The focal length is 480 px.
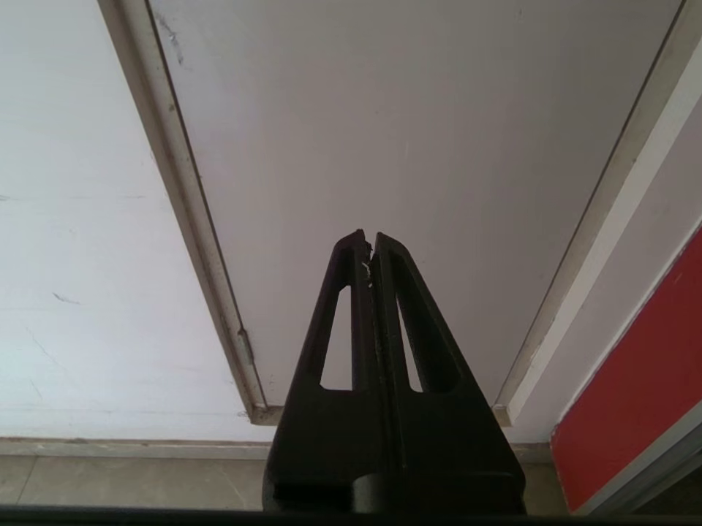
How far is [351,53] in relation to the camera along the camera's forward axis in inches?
19.24

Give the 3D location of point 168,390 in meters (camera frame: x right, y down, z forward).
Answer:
(-0.367, 0.256, 0.933)

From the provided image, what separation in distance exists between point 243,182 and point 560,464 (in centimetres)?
85.9

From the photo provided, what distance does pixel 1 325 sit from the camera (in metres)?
0.776

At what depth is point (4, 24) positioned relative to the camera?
1.426ft

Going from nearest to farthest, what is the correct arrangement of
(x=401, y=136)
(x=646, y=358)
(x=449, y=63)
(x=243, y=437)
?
(x=449, y=63)
(x=401, y=136)
(x=646, y=358)
(x=243, y=437)

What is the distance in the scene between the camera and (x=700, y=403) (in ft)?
1.989

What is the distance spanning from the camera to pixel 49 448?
1.123 m

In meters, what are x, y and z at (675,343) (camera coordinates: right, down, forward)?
(0.434, 0.108, 0.655)

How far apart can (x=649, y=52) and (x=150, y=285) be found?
0.683 metres

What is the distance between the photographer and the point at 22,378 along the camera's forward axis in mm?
905

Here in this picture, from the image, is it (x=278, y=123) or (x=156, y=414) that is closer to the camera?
(x=278, y=123)

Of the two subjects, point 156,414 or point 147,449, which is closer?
point 156,414

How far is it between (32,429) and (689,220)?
1343 mm

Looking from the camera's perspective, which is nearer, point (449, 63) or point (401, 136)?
point (449, 63)

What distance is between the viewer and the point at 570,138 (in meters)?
0.564

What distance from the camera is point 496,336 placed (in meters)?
0.853

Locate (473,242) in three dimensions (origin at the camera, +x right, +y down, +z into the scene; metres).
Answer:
(0.172, -0.030, 0.683)

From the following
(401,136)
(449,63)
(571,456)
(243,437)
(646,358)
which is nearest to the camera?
(449,63)

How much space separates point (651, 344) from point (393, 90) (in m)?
0.527

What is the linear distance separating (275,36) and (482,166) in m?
0.285

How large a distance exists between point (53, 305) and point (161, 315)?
17.1 cm

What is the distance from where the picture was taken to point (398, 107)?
532 mm
